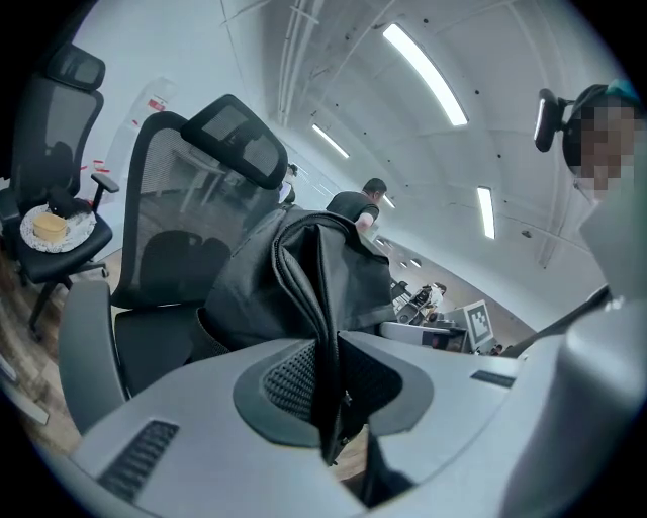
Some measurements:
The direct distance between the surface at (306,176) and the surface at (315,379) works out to 5185 millimeters.
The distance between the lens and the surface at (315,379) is 94 millimeters.
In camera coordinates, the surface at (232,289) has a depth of 110 millimeters.
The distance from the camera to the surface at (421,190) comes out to 3953 millimeters.
